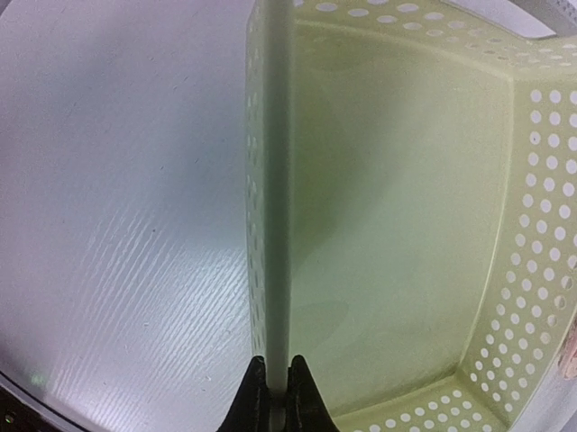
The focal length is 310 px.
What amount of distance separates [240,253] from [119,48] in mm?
146

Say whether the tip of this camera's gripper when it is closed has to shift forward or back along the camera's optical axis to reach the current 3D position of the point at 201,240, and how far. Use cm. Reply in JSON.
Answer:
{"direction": "forward", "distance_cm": 8.3}

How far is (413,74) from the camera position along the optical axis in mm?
162

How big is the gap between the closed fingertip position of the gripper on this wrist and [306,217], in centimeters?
8.9

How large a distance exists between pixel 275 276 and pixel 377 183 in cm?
10.5

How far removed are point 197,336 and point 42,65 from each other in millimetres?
207

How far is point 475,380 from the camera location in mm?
206

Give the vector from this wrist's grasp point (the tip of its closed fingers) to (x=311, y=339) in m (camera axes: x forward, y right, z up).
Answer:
(0.089, 0.020, -0.028)

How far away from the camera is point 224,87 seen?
0.164 m

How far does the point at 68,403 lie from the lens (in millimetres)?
178

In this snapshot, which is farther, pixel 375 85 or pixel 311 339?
pixel 311 339

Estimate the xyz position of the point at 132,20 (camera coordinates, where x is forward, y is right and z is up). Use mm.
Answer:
(147, -90, 116)

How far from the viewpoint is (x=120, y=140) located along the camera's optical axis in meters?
0.159

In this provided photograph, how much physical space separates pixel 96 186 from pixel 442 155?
215 mm

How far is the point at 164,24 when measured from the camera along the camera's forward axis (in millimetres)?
151

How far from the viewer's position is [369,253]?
17.8 cm

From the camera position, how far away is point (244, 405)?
0.064 m

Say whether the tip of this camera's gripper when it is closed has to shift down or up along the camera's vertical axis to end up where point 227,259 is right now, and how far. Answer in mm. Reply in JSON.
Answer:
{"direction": "up", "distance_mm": 24}

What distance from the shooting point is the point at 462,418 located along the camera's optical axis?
183mm

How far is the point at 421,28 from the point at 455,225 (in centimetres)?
13.2

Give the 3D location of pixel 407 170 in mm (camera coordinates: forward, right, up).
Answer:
(173, 76, 24)

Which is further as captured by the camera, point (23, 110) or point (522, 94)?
point (522, 94)

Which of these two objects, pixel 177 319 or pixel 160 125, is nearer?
pixel 160 125

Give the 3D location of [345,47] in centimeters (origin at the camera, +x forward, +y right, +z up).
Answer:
(15.1, 3.6, 9.1)

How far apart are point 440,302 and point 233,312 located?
148 millimetres
